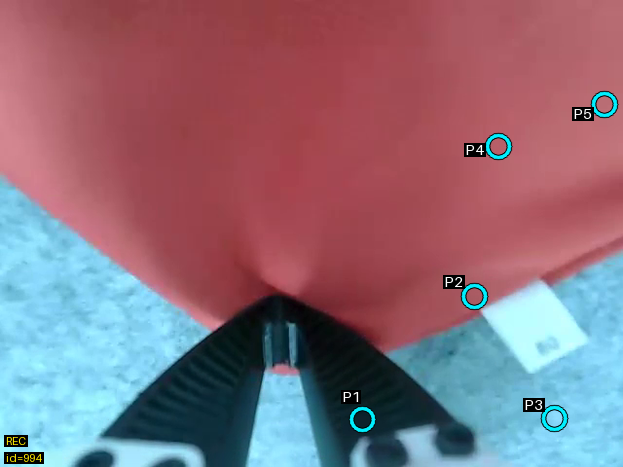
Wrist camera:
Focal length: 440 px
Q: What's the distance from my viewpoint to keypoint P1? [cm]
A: 9 cm.
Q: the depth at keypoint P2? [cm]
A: 13 cm.
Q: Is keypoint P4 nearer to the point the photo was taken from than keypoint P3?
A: Yes.
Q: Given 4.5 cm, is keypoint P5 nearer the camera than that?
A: No.
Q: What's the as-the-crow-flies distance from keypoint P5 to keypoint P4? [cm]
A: 3 cm.
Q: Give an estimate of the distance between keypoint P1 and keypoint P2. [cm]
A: 6 cm.
